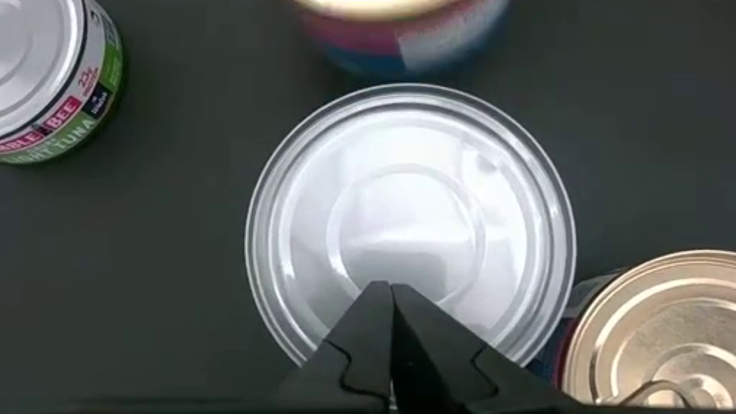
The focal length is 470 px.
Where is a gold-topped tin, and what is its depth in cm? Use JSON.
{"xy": [693, 334], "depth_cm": 13.4}
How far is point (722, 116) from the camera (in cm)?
18.6
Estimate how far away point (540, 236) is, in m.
0.121
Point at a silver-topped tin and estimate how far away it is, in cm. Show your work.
Location: (409, 195)
Endpoints: (248, 222), (572, 225)
Apparent size = sqrt((572 - 248)^2 + (225 - 222)^2) = 324 px
Real size: about 8.5 cm
Depth = focal length * real size / apparent size = 470 * 8.5 / 324 = 12.3 cm
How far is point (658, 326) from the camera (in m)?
0.135
